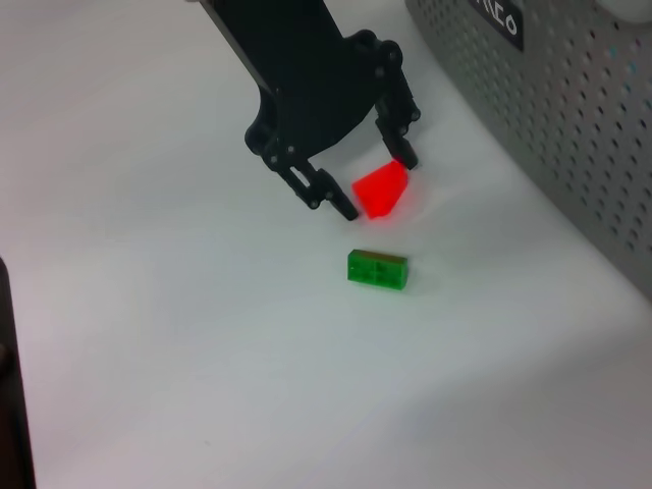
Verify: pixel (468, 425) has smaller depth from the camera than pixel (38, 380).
yes

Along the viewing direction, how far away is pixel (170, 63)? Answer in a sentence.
The depth is 48.6 cm.

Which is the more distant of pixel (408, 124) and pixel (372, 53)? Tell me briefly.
Probably pixel (408, 124).

